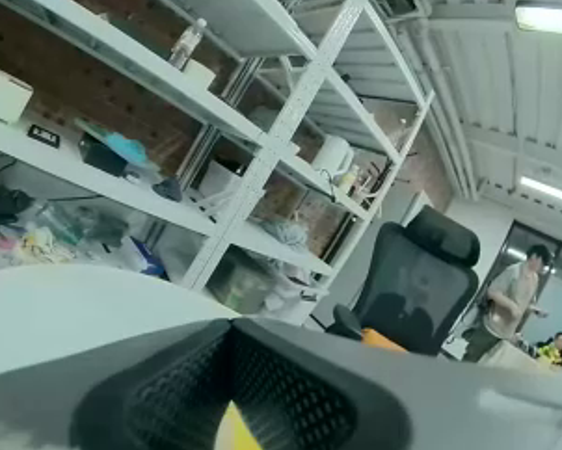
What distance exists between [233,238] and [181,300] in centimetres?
80.8

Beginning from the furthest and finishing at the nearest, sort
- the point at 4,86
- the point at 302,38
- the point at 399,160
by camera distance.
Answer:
the point at 399,160 → the point at 302,38 → the point at 4,86

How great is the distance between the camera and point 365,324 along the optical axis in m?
1.134

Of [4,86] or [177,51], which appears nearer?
[4,86]

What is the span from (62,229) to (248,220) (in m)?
0.995

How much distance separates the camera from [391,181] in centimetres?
175.9

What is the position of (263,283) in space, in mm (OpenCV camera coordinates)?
(-85, 298, 1437)

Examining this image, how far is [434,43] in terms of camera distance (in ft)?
7.239

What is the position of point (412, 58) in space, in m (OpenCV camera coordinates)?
(1.173, -1.347, 2.091)

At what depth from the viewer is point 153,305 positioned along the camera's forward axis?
0.323m

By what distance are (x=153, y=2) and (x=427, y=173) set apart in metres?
3.655

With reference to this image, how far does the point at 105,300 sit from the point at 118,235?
1.089 metres

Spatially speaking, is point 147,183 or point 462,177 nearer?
point 147,183

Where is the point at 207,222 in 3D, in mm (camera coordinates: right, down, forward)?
(-280, -6, 1060)

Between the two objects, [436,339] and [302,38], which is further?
[436,339]

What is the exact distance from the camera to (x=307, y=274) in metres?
1.934

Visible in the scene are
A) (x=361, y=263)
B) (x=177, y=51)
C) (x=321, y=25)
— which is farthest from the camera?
(x=361, y=263)

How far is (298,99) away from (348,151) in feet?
1.963

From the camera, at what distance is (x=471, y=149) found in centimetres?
368.3

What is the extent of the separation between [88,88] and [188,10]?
2.075 ft

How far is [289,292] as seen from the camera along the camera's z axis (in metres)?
1.530

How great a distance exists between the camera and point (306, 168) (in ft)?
4.141

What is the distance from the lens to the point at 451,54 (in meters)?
2.237
